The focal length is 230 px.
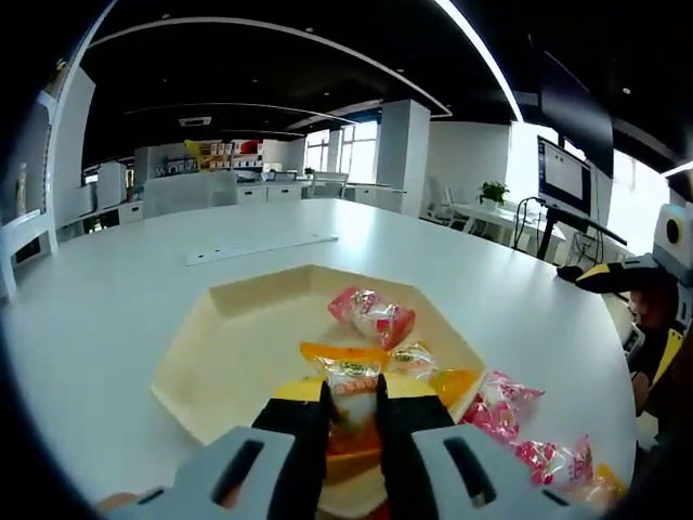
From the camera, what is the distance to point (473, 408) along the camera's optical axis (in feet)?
0.332

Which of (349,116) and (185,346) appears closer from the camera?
(185,346)

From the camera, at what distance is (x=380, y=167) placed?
4.013m

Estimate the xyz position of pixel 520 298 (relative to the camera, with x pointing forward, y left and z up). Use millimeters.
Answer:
(274, -252, -52)

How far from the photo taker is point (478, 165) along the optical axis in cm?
374.2

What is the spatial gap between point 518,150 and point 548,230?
12.917 ft

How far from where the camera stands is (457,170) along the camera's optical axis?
4061 millimetres

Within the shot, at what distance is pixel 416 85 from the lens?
2847 millimetres

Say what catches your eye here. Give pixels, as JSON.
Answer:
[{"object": "monitor", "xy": [563, 179]}]

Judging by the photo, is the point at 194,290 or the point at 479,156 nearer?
the point at 194,290

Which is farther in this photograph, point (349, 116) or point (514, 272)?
point (349, 116)

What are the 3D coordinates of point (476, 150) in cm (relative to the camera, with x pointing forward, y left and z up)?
(368.7, -248.8, 228.5)

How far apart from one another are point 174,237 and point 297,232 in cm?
30.1

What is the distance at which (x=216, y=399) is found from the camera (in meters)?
0.099

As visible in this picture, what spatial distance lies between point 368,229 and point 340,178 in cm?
234.5

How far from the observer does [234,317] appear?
0.177 metres

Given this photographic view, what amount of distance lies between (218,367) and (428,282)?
27.3 cm

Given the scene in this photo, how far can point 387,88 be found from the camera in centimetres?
319.1
